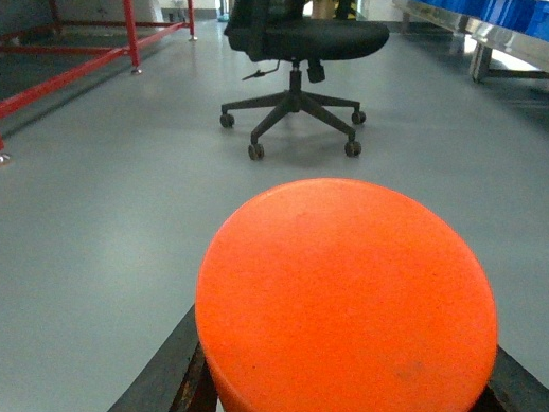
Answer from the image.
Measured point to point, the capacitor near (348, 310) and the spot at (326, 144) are 66 inches apart.
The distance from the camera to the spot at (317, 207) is 3 inches.
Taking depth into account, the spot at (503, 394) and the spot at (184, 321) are 2 inches apart.
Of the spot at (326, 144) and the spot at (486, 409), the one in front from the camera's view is the spot at (486, 409).
